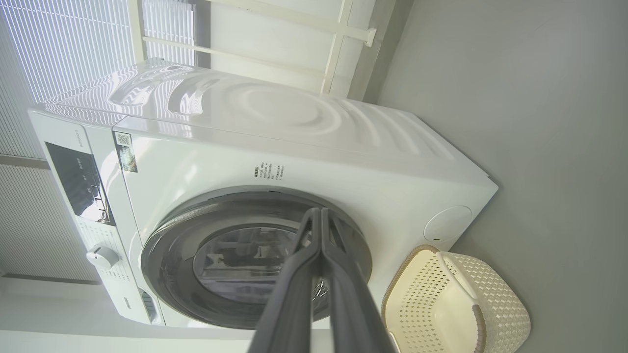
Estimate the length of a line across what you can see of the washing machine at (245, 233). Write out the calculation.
Physical size ≈ 68.8 cm
Endpoints: (227, 327), (276, 84)
Apparent size = sqrt((276 - 227)^2 + (327 - 84)^2) = 248 px
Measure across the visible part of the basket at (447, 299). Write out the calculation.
Physical size ≈ 29.5 cm
Endpoints: (383, 299), (518, 299)
Apparent size = 518 - 383 = 135 px
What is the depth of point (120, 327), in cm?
164.2
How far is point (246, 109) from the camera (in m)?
0.514
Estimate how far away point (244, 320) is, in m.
0.656
